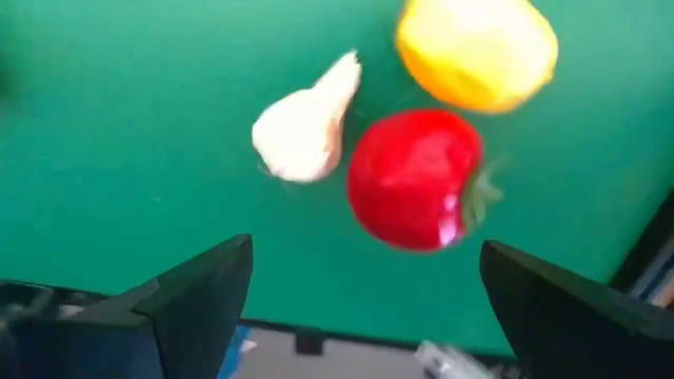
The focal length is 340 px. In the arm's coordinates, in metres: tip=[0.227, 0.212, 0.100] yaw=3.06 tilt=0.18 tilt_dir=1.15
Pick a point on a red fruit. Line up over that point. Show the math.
Red fruit: at (417, 156)
Where the gripper would land: (368, 180)
Error right in the image ≈ 0.020 m
Error up in the image ≈ 0.012 m
Image right, in the arm's axes = (cos(yaw), sin(yaw)) = (cos(3.06), sin(3.06)) = (-0.997, 0.082)
Image up, in the arm's axes = (-sin(yaw), cos(yaw)) = (-0.082, -0.997)
Move = error right · image right + error up · image up = 0.020 · (-0.997, 0.082) + 0.012 · (-0.082, -0.997) = (-0.021, -0.010) m
New position = tip + move = (0.227, 0.212) + (-0.021, -0.010) = (0.206, 0.202) m
Length of the move = √((-0.021)² + (-0.010)²) = 0.023 m
Lined up to begin with (within 0.02 m)? 0.023 ≥ 0.02, so no
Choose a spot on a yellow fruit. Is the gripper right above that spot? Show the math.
Yellow fruit: at (476, 45)
Where the gripper would land: (368, 180)
Error right in the image ≈ 0.040 m
Error up in the image ≈ 0.053 m
Image right, in the arm's axes = (cos(yaw), sin(yaw)) = (cos(3.06), sin(3.06)) = (-0.997, 0.082)
Image up, in the arm's axes = (-sin(yaw), cos(yaw)) = (-0.082, -0.997)
Move = error right · image right + error up · image up = 0.040 · (-0.997, 0.082) + 0.053 · (-0.082, -0.997) = (-0.044, -0.050) m
New position = tip + move = (0.227, 0.212) + (-0.044, -0.050) = (0.183, 0.162) m
Length of the move = √((-0.044)² + (-0.050)²) = 0.067 m
Lined up (within 0.02 m)? 0.067 ≥ 0.02, so no
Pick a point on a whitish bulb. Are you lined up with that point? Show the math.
Whitish bulb: at (298, 125)
Where the gripper would land: (368, 180)
Error right in the image ≈ -0.033 m
Error up in the image ≈ 0.016 m
Image right, in the arm's axes = (cos(yaw), sin(yaw)) = (cos(3.06), sin(3.06)) = (-0.997, 0.082)
Image up, in the arm's axes = (-sin(yaw), cos(yaw)) = (-0.082, -0.997)
Move = error right · image right + error up · image up = -0.033 · (-0.997, 0.082) + 0.016 · (-0.082, -0.997) = (0.032, -0.019) m
New position = tip + move = (0.227, 0.212) + (0.032, -0.019) = (0.259, 0.193) m
Length of the move = √(0.032² + (-0.019)²) = 0.037 m
Lined up (within 0.02 m)? 0.037 ≥ 0.02, so no
